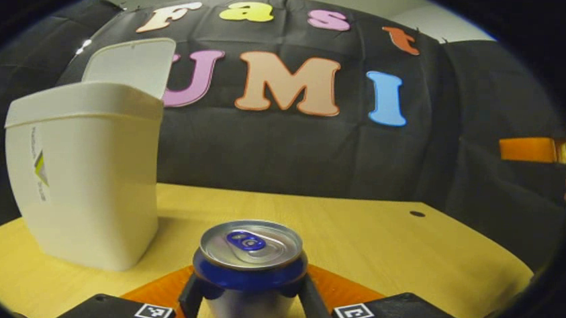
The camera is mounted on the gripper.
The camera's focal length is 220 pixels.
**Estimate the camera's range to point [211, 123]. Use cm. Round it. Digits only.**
67

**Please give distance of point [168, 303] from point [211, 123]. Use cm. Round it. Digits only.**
67

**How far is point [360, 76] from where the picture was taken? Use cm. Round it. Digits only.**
68

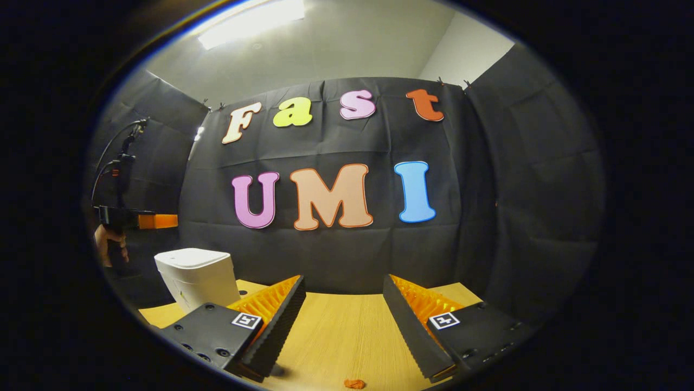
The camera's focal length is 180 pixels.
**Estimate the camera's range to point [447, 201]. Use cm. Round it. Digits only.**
62

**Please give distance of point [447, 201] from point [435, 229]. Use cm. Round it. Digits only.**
14

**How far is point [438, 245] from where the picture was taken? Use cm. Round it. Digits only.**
61

